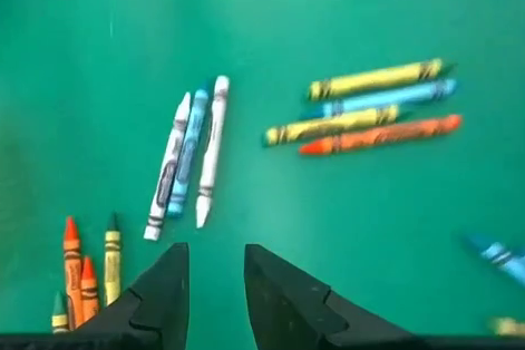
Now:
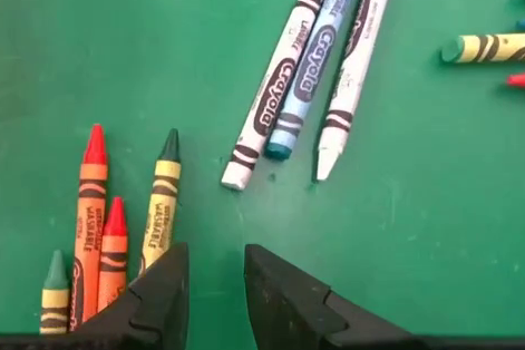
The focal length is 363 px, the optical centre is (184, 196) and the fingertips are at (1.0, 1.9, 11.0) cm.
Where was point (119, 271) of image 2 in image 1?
[94, 298]
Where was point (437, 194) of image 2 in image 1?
[270, 224]
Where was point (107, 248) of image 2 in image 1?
[84, 286]
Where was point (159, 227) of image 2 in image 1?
[111, 270]
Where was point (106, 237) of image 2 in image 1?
[83, 280]
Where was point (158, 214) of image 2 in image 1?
[110, 262]
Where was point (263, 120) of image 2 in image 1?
[161, 199]
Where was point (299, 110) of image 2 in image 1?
[181, 190]
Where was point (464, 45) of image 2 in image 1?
[268, 135]
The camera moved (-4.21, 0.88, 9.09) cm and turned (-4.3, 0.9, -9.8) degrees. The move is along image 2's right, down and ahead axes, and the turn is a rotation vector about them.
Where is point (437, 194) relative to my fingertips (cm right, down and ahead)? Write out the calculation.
Same point in image 1: (270, 224)
Lens distortion: small
With the camera's turn undone = (270, 224) rotated by (4.3, -0.9, 9.8) degrees = (260, 210)
Disparity in x = 260 − 437 = -177 px
Pixels from centre = 260 − 184 = 76 px
Depth = (focal length × move right − pixels from centre × move ahead) / disparity = (363 × (-4.21) − 76 × 9.09) / (-177) = (-1528.23 − 690.84) / (-177) = -2219.07 / (-177) = 12.5 cm
Right of the camera = (x − centre x) × depth / focal length = (437 − 184) × 12.5 / 363 = 8.7 cm
Down from the camera = (y − centre y) × depth / focal length = (194 − 196) × 12.5 / 363 = -0.1 cm
From the fingertips = (right, down, depth) − fingertips = (8.7, -0.1, 12.5) − (1.0, 1.9, 11.0) = (7.7, -2.0, 1.5) cm
Would the fingertips close on that exact spot? no
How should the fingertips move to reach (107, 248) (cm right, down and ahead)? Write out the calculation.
Same point in image 1: (84, 286)
Lens distortion: small
With the camera's turn undone = (84, 286) rotated by (4.3, -0.9, 9.8) degrees = (68, 240)
Disparity in x = 68 − 107 = -39 px
Pixels from centre = 68 − 184 = -116 px
Depth = (focal length × move right − pixels from centre × move ahead) / disparity = (363 × (-4.21) − (-116) × 9.09) / (-39) = (-1528.23 − (-1054.44)) / (-39) = -473.79 / (-39) = 12.1 cm
Right of the camera = (x − centre x) × depth / focal length = (107 − 184) × 12.1 / 363 = -2.6 cm
Down from the camera = (y − centre y) × depth / focal length = (248 − 196) × 12.1 / 363 = 1.7 cm
From the fingertips = (right, down, depth) − fingertips = (-2.6, 1.7, 12.1) − (1.0, 1.9, 11.0) = (-3.6, -0.2, 1.1) cm
Would the fingertips close on that exact spot? maybe
